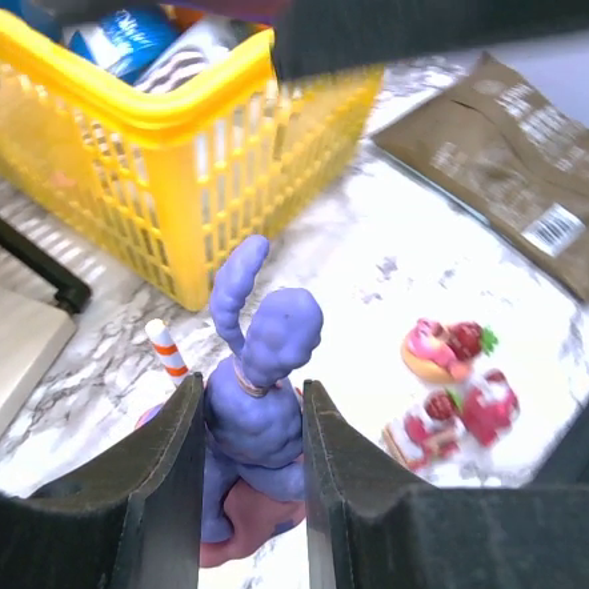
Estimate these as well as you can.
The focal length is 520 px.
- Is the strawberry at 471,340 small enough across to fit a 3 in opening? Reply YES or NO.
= YES
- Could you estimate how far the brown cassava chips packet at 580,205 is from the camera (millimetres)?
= 505
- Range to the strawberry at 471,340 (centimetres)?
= 40.2
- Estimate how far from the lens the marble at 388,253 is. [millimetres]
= 505
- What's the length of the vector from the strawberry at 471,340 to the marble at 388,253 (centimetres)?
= 13.8
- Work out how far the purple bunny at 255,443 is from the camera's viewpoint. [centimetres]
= 13.3
